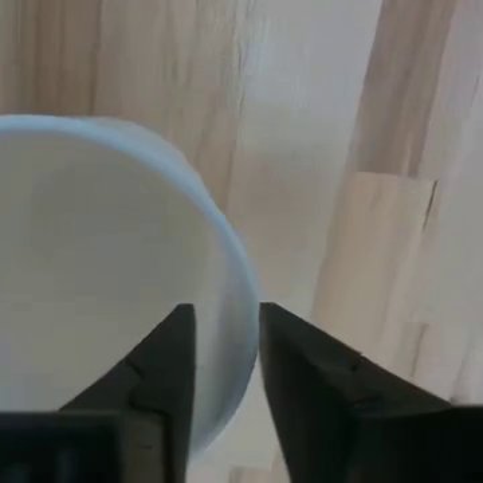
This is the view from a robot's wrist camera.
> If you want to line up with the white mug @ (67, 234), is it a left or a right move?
Left.
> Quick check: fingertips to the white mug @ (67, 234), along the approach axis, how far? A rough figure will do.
5cm.
